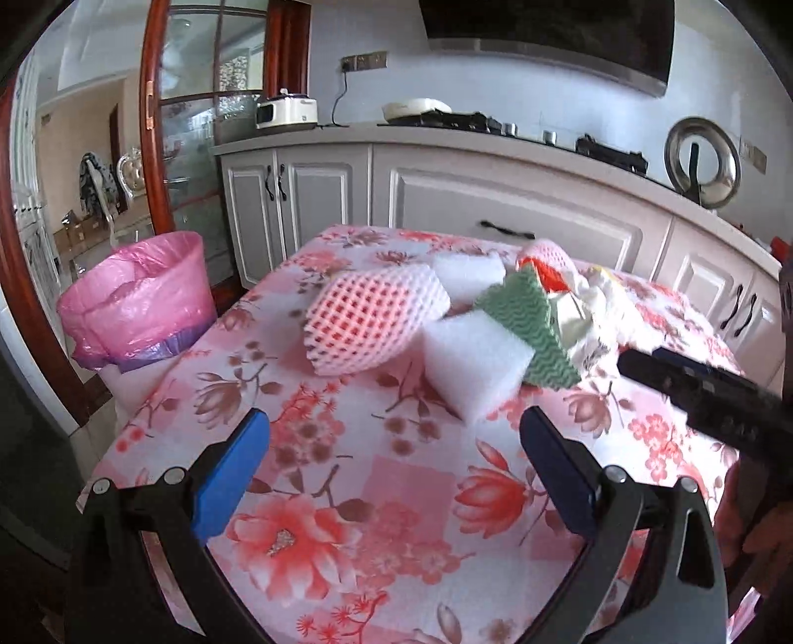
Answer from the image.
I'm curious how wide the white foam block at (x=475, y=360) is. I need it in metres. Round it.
0.08 m

